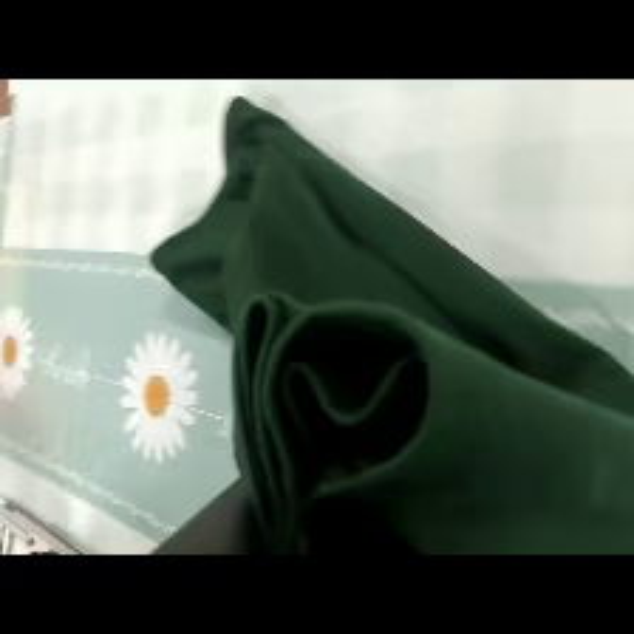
<question>Is pixel [425, 125] less than 74 centimetres from the camera? Yes or no?</question>
<answer>Yes.</answer>
<question>Is pixel [60, 476] less than 120 centimetres from the camera? Yes or no?</question>
<answer>Yes.</answer>
<question>Is pixel [131, 210] less than 40 centimetres from the camera? Yes or no?</question>
<answer>No.</answer>
<question>Is pixel [46, 394] less than 100 centimetres from the camera? Yes or no?</question>
<answer>Yes.</answer>
